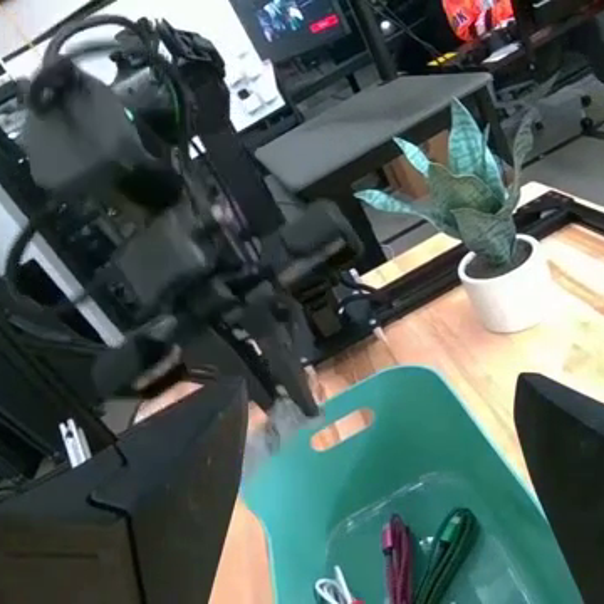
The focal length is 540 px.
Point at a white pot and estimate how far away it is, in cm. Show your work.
Pixel: (510, 296)
Edges: (471, 301), (548, 273)
Span in pixels = √((548 - 471)² + (301 - 273)²) = 82 px
Real span ≈ 8.9 cm
Distance = focal length · real span / span in pixels = 540 · 8.9 / 82 = 58.6 cm
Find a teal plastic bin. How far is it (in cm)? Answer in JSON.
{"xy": [416, 468], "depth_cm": 49.2}
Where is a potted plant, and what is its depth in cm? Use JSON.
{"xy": [472, 202], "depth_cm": 54.1}
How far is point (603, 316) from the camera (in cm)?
57.3
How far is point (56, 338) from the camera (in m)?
0.672
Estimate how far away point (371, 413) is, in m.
0.488
